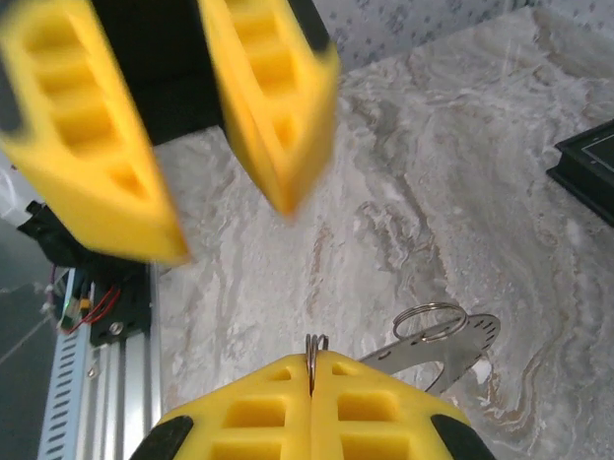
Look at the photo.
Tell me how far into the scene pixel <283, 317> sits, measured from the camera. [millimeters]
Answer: About 406 millimeters.
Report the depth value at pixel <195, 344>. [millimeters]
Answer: Maybe 410 millimeters.
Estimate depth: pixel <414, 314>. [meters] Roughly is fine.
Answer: Approximately 0.37 meters.
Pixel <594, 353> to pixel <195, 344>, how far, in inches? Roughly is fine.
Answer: Somewhere around 15 inches.
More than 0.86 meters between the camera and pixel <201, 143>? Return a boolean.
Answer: false
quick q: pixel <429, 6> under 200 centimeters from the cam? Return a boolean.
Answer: true
